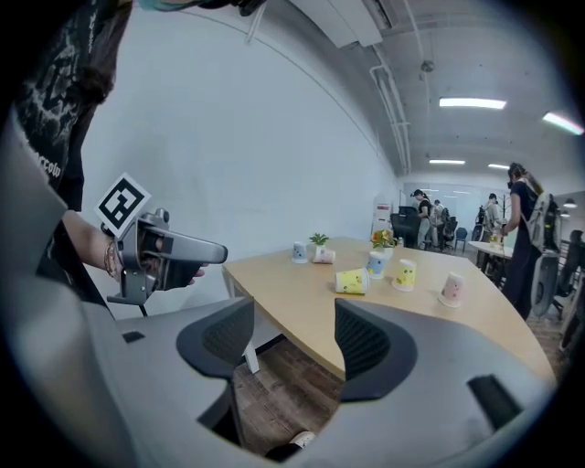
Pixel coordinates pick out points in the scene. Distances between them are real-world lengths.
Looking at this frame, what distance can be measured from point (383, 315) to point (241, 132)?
2.541ft

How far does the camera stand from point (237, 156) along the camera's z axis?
0.564 m

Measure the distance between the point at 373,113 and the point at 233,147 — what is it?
328.6cm

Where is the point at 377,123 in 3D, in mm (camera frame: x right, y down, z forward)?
(1872, -2361, 2326)

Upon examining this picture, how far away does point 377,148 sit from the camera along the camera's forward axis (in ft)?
7.273

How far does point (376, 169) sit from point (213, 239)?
2.699 metres

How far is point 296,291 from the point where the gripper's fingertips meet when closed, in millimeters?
289

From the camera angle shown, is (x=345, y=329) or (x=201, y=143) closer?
(x=345, y=329)

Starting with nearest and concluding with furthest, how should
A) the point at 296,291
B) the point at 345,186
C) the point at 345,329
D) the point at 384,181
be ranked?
the point at 345,329 → the point at 296,291 → the point at 345,186 → the point at 384,181

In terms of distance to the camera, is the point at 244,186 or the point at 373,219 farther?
the point at 373,219

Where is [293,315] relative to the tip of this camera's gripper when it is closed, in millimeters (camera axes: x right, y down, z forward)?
(9, 135, 165)

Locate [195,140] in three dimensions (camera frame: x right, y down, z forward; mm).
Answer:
(-394, -361, 427)

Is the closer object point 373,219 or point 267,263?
point 267,263

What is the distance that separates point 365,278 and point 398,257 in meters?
0.494

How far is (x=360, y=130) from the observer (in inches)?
62.96

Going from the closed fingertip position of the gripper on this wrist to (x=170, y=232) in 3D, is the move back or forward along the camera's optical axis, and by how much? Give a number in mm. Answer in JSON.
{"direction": "forward", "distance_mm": 20}

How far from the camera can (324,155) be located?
3.355 feet

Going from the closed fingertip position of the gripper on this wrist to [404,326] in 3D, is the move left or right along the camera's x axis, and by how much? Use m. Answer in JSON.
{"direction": "right", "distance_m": 0.065}

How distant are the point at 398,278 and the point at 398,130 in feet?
11.116

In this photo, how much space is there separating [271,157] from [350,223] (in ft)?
3.750

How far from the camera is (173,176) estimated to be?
399 mm

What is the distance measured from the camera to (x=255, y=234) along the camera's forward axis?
674 mm

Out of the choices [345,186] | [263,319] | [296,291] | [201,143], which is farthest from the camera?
[345,186]

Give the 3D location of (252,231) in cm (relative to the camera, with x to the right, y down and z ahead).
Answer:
(-19.8, 0.9, 66.1)

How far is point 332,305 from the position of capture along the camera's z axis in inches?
11.97

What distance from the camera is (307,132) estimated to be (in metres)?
0.866

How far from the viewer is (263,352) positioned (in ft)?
2.593
